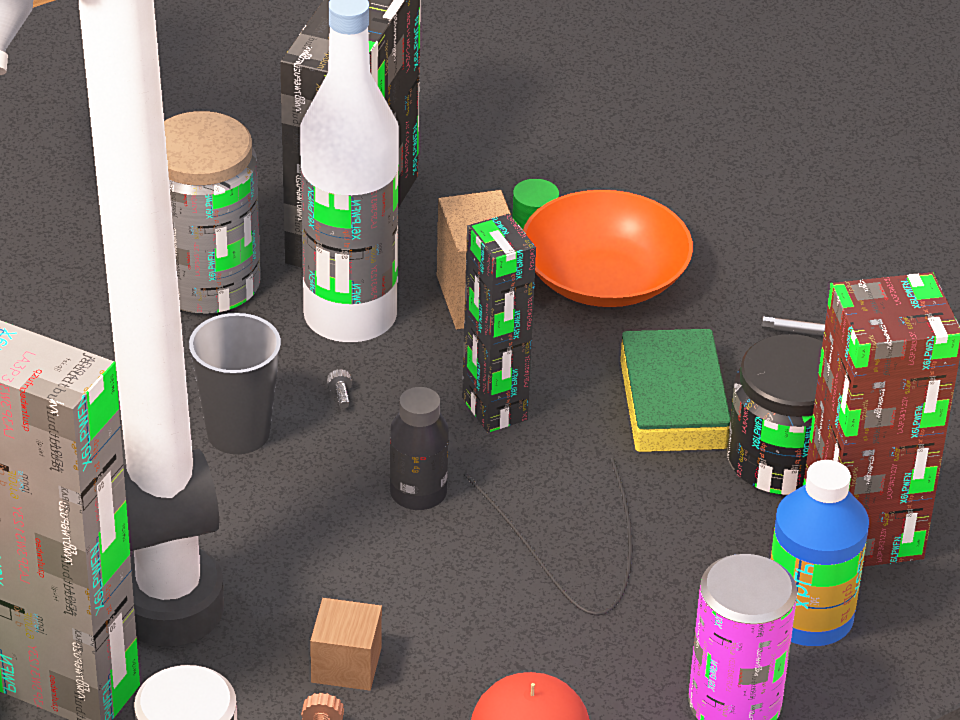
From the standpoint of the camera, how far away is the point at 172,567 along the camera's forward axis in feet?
6.792

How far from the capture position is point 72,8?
8.868 ft

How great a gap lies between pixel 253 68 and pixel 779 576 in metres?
0.862

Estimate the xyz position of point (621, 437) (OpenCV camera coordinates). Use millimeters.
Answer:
(110, 60, 2283)

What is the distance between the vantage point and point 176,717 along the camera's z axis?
1891mm

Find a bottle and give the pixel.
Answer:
[822,552]

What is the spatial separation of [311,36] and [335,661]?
53.6 centimetres

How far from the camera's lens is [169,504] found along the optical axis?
2.029m

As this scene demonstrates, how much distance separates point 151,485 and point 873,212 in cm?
77.1

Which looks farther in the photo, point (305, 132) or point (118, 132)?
point (305, 132)

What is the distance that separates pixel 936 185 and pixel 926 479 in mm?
472

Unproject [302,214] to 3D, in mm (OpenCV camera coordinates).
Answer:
(-140, -115, 2311)

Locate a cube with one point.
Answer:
(346, 644)

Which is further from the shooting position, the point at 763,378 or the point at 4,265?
the point at 4,265

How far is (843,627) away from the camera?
2.119 meters

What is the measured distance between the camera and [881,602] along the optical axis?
2.155 m

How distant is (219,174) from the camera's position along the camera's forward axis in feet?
7.509

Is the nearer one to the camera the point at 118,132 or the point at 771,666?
the point at 118,132

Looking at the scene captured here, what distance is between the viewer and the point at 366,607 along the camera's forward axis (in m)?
2.079
